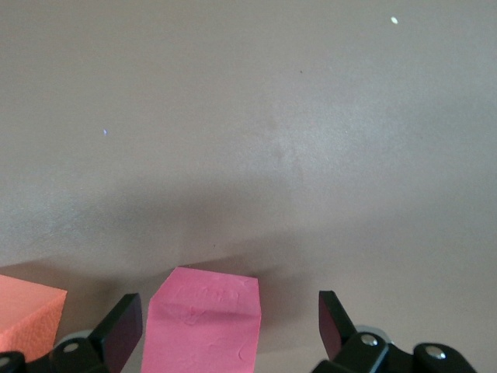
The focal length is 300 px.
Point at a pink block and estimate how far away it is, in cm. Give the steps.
Pixel: (204, 314)
Edge pixels: (148, 318), (259, 330)
Span in pixels = sqrt((259 - 148)^2 + (330 - 318)^2) = 112 px
True span ≈ 5.9 cm
Distance = focal length * true span / span in pixels = 300 * 5.9 / 112 = 15.8 cm
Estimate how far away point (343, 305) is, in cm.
21.7
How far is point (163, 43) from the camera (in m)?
0.21
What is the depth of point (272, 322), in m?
0.22
